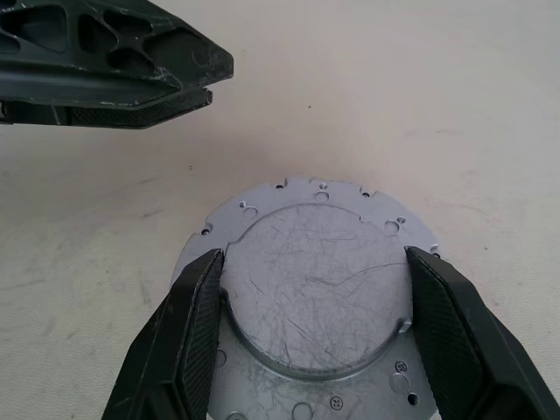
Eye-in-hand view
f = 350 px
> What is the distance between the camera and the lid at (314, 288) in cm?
9.6cm
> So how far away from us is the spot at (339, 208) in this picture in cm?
11.3cm
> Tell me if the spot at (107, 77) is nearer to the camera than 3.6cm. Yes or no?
no
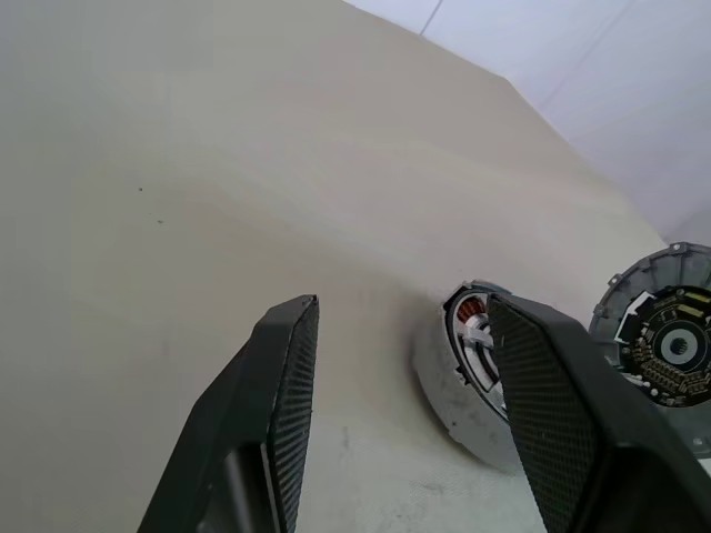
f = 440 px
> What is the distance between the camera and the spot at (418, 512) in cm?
16.1cm
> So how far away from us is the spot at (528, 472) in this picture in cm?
8.2cm
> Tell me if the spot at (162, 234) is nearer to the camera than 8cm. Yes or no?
no
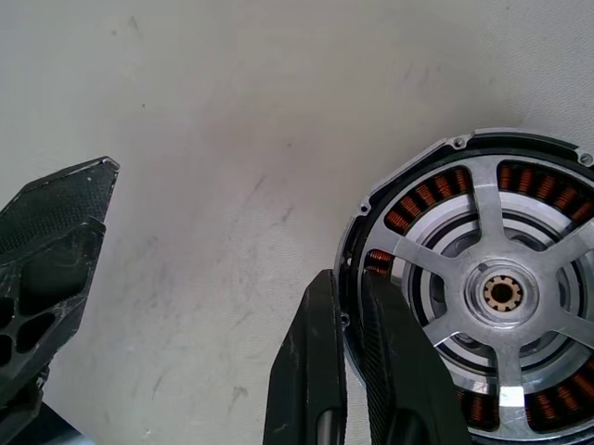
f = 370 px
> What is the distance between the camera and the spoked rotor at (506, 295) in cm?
8.8cm
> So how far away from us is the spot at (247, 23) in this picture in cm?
17.2cm
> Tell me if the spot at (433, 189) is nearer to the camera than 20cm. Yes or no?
yes
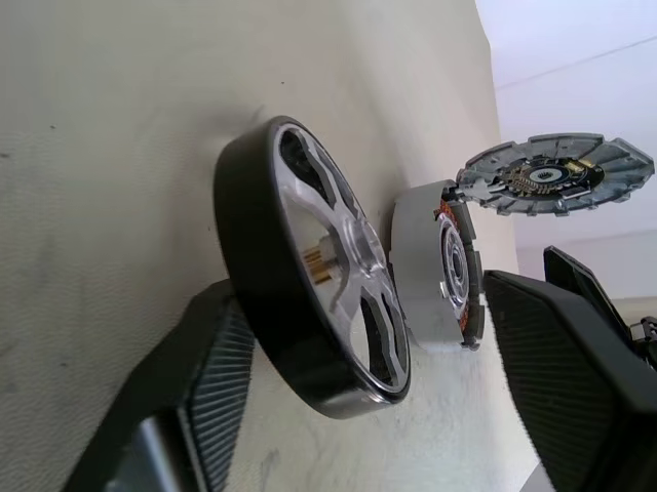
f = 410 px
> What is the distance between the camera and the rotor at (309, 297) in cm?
7.4cm
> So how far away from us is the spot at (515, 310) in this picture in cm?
8.7cm
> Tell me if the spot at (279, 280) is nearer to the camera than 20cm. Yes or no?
yes
